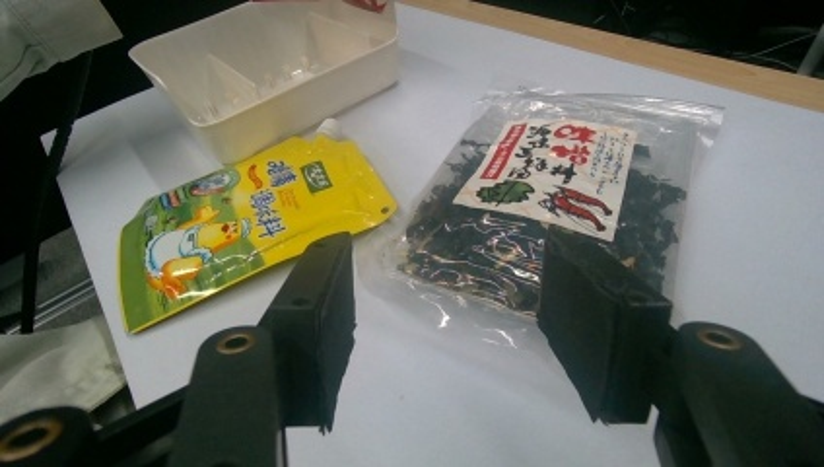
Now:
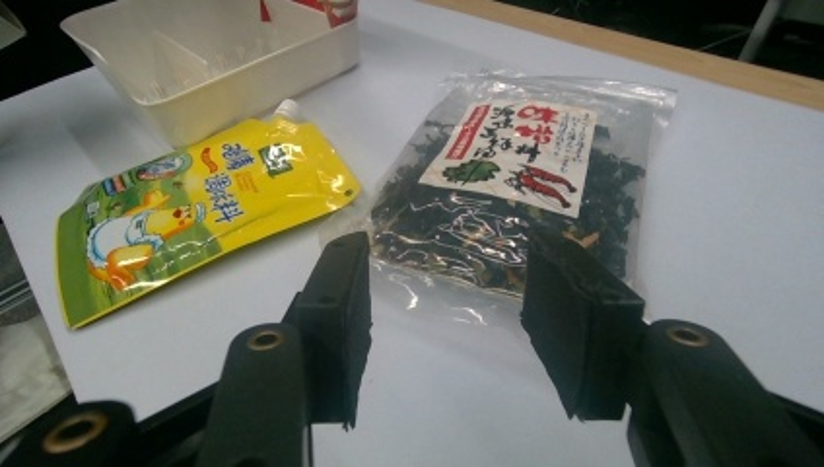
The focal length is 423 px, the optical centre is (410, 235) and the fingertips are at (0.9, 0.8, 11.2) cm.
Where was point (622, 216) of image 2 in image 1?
[660, 241]
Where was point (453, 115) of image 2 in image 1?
[489, 134]
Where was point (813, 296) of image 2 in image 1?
out of view
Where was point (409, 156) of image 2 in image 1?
[444, 175]
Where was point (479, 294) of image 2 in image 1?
[510, 316]
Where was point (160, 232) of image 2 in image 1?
[209, 245]
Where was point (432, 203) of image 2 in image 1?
[465, 224]
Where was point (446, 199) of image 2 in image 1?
[479, 220]
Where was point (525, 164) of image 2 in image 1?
[560, 185]
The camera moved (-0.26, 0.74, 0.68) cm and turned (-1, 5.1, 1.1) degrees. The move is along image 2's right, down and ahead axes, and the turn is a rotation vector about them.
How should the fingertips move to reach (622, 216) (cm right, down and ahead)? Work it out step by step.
Match in image 1: (660, 241)
Lens distortion: small
Corrected for the turn = (660, 241) rotated by (1, -5.1, -1.1) degrees = (612, 229)
Parallax in y = 229 - 216 = 13 px
Pixels from centre = 229 - 235 = -6 px
Depth = (focal length * move down - pixels from centre * move ahead) / parallax = (423 * 0.74 - (-6) * 0.68) / 13 = (313.02 - (-4.08)) / 13 = 317.1 / 13 = 24.4 cm
Right of the camera = (x - centre x) * depth / focal length = (622 - 410) * 24.4 / 423 = 12.2 cm
Down from the camera = (y - centre y) * depth / focal length = (216 - 235) * 24.4 / 423 = -1.1 cm
Offset = (right, down, depth) - fingertips = (12.2, -1.1, 24.4) - (0.9, 0.8, 11.2) = (11.3, -1.9, 13.2) cm
Between the fingers? no
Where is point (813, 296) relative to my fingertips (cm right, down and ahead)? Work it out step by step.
Match in image 1: out of view, so can't triangulate
Estimated depth ≈ 22.5 cm
Right of the camera ≈ 21.6 cm
Down from the camera ≈ 3.3 cm
Offset = (right, down, depth) - fingertips = (21.6, 3.3, 22.5) - (0.9, 0.8, 11.2) = (20.7, 2.5, 11.3) cm
Between the fingers? no
